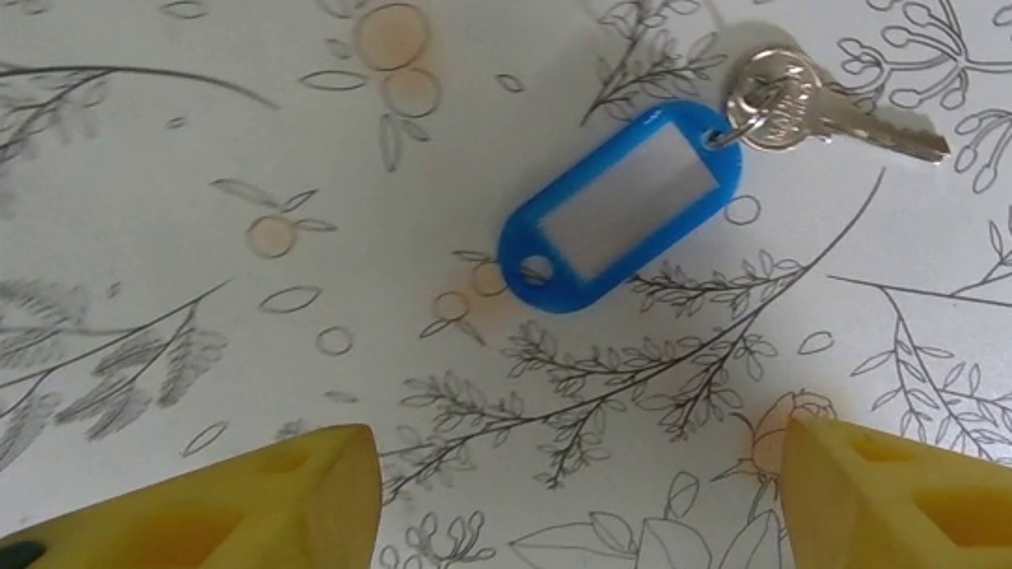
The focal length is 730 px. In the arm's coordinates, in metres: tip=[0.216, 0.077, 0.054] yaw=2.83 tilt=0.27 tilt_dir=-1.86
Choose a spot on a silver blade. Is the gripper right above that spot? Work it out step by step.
Silver blade: pixel (848, 116)
Spot straight below the gripper: (580, 333)
Error right in the image ≈ 0.048 m
Error up in the image ≈ 0.041 m
Image right, in the arm's axes = (cos(yaw), sin(yaw)) = (cos(2.83), sin(2.83)) = (-0.952, 0.307)
Image up, in the arm's axes = (-sin(yaw), cos(yaw)) = (-0.307, -0.952)
Move = error right × image right + error up × image up = 0.048 × (-0.952, 0.307) + 0.041 × (-0.307, -0.952) = (-0.058, -0.024) m
New position = tip + move = (0.216, 0.077) + (-0.058, -0.024) = (0.158, 0.053) m
Length of the move = √((-0.058)² + (-0.024)²) = 0.063 m
Lined up (within 0.02 m)? 0.063 ≥ 0.02, so no
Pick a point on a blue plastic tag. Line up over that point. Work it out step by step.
Blue plastic tag: pixel (621, 200)
Spot straight below the gripper: (580, 333)
Error right in the image ≈ 0.008 m
Error up in the image ≈ 0.026 m
Image right, in the arm's axes = (cos(yaw), sin(yaw)) = (cos(2.83), sin(2.83)) = (-0.952, 0.307)
Image up, in the arm's axes = (-sin(yaw), cos(yaw)) = (-0.307, -0.952)
Move = error right × image right + error up × image up = 0.008 × (-0.952, 0.307) + 0.026 × (-0.307, -0.952) = (-0.016, -0.022) m
New position = tip + move = (0.216, 0.077) + (-0.016, -0.022) = (0.200, 0.055) m
Length of the move = √((-0.016)² + (-0.022)²) = 0.027 m
Already lined up (within 0.02 m)? 0.027 ≥ 0.02, so no
